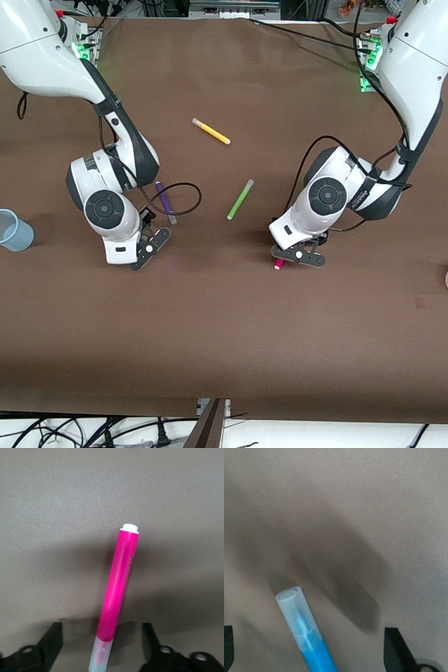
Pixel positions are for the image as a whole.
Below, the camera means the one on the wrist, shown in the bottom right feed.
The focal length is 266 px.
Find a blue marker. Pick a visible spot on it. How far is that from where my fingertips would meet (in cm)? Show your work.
Where the fingertips would meet: at (311, 634), depth ~ 16.4 cm
Blue marker: at (321, 668), depth ~ 15.9 cm
Ahead = object depth - fingertip depth = 15.9 - 16.4 = -0.5 cm
Right of the fingertips ~ 0.6 cm
Down from the fingertips ~ 1.9 cm
Distance = sqrt(ahead**2 + right**2 + down**2) = sqrt((-0.5)**2 + 0.6**2 + 1.9**2) = 2.1 cm
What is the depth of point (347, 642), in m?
0.163
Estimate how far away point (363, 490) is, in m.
0.137
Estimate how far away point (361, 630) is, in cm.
16.0
